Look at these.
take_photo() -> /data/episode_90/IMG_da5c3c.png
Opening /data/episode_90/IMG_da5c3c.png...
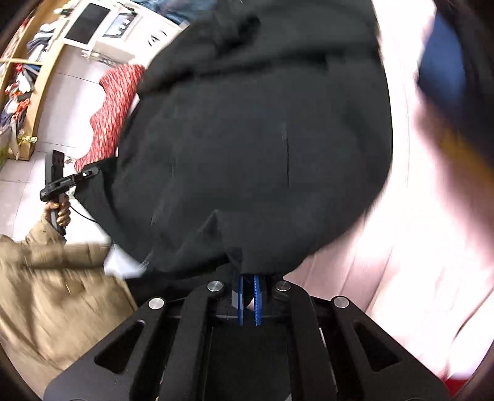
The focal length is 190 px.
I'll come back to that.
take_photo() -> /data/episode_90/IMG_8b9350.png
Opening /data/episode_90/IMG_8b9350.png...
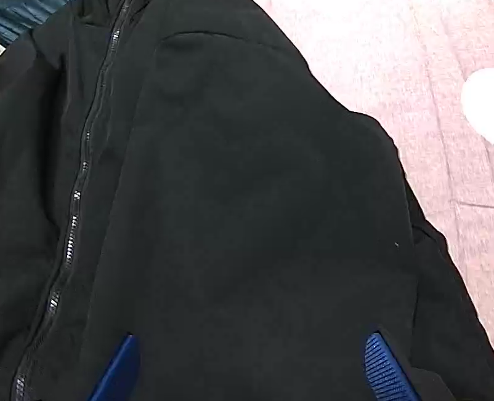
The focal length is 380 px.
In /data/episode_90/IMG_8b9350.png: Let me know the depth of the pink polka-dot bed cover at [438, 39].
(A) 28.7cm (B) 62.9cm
A
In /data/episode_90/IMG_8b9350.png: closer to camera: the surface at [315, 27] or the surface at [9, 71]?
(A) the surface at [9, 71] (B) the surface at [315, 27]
B
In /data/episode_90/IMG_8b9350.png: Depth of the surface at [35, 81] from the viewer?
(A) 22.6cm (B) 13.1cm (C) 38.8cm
C
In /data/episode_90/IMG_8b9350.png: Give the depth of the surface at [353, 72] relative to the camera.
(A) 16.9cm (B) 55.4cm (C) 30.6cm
C
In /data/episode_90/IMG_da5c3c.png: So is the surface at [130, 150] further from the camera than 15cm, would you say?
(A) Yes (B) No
A
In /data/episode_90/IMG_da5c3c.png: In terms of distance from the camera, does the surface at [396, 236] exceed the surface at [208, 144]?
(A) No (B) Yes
A
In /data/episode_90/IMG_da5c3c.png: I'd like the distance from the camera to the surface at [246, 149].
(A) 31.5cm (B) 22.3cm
B
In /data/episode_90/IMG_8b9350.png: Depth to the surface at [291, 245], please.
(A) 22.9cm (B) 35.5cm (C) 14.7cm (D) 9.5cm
A
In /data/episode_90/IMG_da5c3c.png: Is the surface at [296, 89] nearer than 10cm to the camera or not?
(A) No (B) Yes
A
